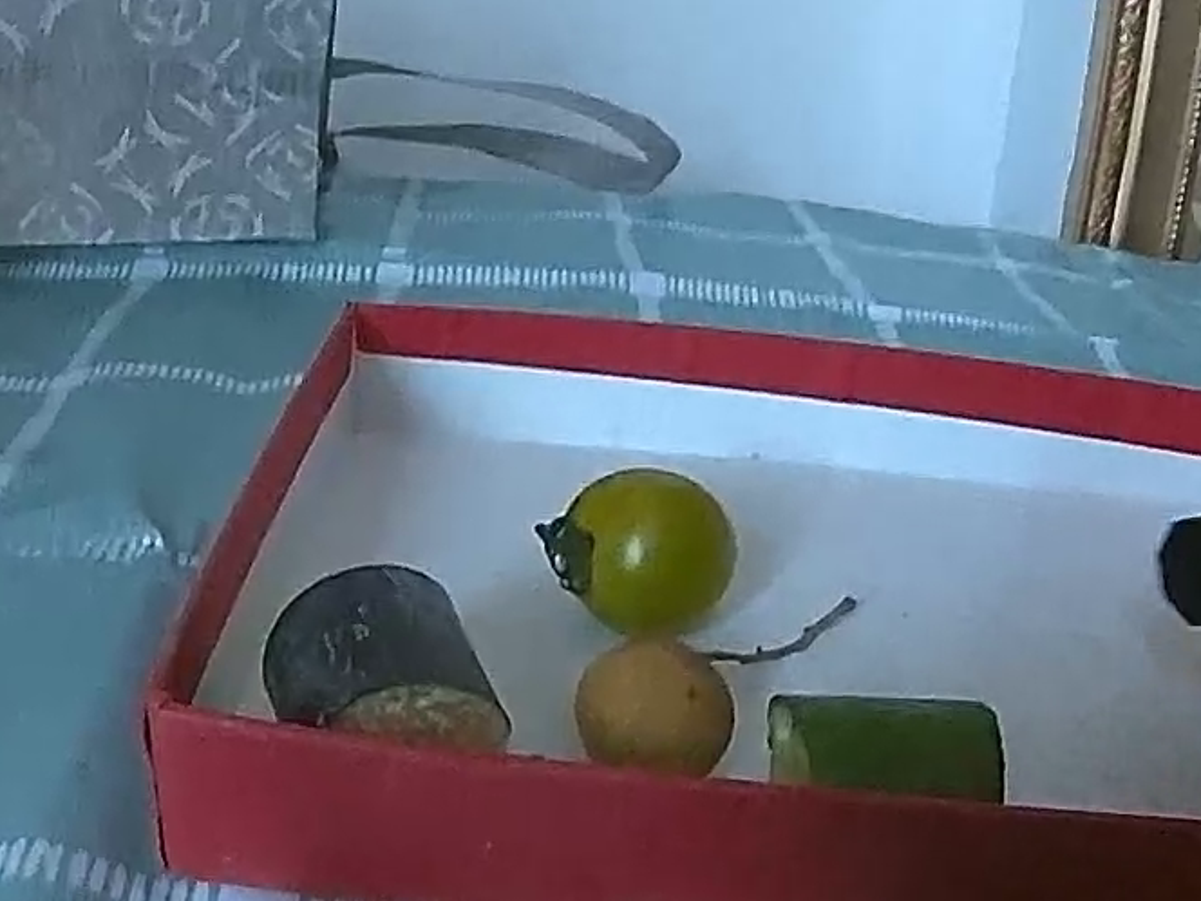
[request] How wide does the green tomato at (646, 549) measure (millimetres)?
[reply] 34
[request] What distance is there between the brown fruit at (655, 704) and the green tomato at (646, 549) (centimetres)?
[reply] 4.9
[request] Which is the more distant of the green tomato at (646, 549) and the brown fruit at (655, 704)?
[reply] green tomato
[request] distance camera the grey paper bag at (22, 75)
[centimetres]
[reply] 45.5
